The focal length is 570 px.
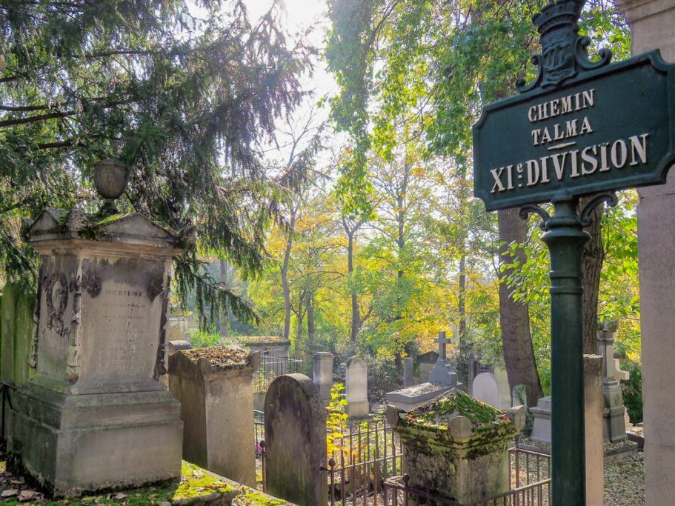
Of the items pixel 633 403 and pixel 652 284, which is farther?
pixel 633 403

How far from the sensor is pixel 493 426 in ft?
13.5

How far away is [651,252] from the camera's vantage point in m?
2.78

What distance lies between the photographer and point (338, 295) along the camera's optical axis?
3226 cm

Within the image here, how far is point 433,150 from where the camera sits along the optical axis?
789cm

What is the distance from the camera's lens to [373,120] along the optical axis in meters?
9.90

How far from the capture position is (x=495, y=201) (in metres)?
2.34

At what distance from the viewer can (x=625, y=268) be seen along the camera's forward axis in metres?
9.13

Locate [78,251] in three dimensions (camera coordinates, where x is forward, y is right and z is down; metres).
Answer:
(4.57, -2.10, -0.01)

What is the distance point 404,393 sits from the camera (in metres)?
12.1

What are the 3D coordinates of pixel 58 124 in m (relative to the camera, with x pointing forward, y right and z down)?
(7.24, -3.58, -1.66)

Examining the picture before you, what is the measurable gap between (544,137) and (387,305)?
830 inches

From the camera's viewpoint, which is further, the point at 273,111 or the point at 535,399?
the point at 535,399

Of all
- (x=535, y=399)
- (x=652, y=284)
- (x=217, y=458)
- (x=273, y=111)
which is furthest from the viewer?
(x=535, y=399)

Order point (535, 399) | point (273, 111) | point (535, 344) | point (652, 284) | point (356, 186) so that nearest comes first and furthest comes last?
point (652, 284), point (273, 111), point (356, 186), point (535, 399), point (535, 344)

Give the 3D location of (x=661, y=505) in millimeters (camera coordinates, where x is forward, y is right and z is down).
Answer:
(2725, 1522, 1188)

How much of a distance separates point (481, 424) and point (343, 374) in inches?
699

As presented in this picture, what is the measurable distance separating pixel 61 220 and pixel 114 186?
2.01 ft

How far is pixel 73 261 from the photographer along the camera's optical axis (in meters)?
4.61

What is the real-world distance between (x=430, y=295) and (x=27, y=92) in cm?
1831

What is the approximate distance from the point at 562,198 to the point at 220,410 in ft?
15.8

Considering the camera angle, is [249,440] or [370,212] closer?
[249,440]

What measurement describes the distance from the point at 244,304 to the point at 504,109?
251 inches
